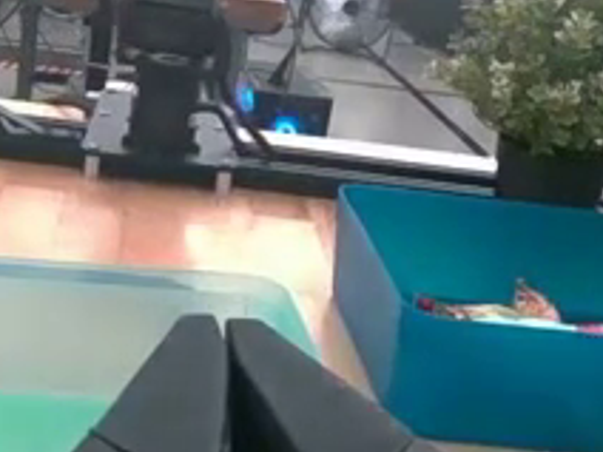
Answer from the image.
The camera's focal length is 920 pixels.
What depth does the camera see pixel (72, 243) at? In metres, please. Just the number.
0.611
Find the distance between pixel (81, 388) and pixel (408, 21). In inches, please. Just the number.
144.9
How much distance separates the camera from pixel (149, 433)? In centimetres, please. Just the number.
7.5
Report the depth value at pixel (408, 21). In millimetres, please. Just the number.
3957
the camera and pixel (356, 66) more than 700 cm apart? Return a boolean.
false
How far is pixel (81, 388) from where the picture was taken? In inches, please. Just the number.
17.1
